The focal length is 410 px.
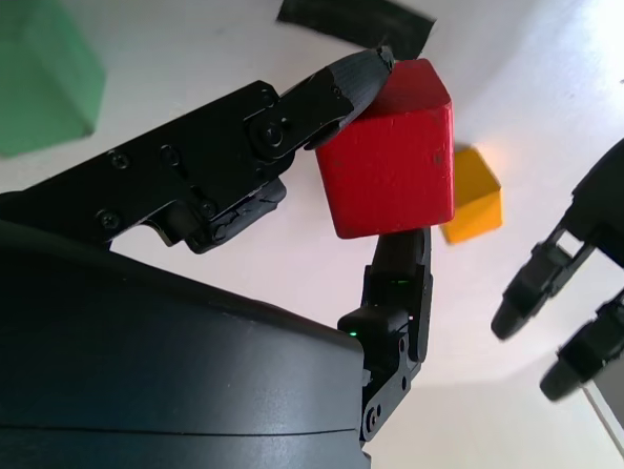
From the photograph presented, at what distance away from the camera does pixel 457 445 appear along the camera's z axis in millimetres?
887

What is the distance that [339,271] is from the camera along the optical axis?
0.407m

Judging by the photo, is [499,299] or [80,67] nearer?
[80,67]

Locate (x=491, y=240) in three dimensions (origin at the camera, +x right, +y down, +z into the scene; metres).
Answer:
(0.183, 0.006, 0.412)

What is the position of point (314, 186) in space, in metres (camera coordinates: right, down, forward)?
(0.002, -0.036, 0.310)

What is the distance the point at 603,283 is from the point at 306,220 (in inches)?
18.28

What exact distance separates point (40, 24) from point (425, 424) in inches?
37.29

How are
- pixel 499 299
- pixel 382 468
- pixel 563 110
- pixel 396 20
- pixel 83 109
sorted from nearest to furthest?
pixel 83 109 < pixel 396 20 < pixel 563 110 < pixel 499 299 < pixel 382 468

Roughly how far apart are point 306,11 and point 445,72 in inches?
3.82

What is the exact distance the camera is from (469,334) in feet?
1.969

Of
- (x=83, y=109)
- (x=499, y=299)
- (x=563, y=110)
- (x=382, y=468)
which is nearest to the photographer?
(x=83, y=109)

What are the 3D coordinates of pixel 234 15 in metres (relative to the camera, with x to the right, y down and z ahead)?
(-0.038, -0.108, 0.205)

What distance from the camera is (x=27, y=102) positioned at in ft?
0.565

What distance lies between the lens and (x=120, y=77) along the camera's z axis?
219mm

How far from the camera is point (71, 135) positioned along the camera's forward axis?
0.188 m

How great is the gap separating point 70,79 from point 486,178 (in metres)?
0.253

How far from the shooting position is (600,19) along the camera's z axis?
0.795 ft

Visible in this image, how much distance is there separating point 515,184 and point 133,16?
308 mm

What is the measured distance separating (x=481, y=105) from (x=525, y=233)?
0.631 ft

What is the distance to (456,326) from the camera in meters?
0.565

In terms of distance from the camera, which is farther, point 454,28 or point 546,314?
point 546,314

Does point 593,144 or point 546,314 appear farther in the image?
point 546,314

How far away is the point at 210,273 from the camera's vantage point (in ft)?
1.210
